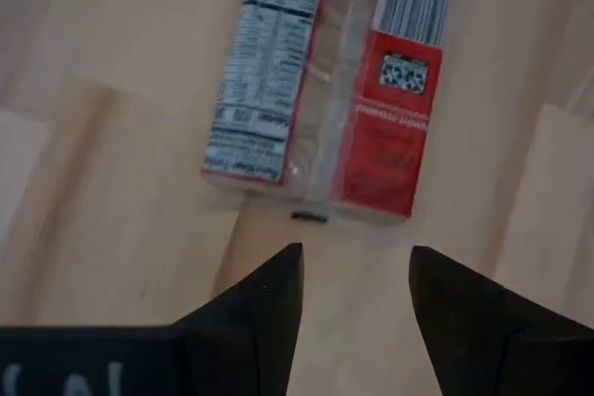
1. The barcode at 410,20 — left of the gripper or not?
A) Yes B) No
B
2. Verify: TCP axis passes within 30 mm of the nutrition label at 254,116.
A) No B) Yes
A
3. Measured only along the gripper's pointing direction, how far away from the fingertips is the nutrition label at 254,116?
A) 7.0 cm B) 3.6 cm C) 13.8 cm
A
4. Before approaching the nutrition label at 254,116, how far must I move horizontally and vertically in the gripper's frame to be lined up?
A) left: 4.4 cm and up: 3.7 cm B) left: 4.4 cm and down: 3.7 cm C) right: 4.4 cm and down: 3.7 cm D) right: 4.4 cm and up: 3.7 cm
A
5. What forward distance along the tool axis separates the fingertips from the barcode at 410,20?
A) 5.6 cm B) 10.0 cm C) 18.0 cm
B
